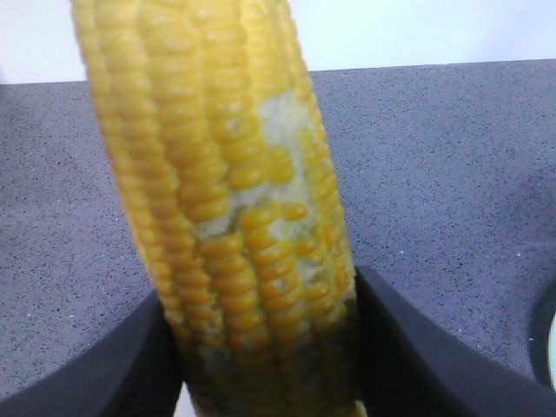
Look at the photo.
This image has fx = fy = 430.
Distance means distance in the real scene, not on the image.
The Euclidean distance from the point at (461, 102) to the point at (116, 385) measures 53.7cm.
The Euclidean distance from the point at (307, 295) to the point at (372, 79) measures 49.7cm.
The Euclidean distance from the point at (520, 208) to the point at (370, 246) measures 16.2cm.
Looking through the camera, the point at (370, 246) is about 42.0cm away.
Comparing the point at (520, 208) with the point at (461, 102), the nearer to the camera is the point at (520, 208).
Seen from the camera, the point at (372, 79) lies further off than the point at (396, 351) by about 46.4cm.
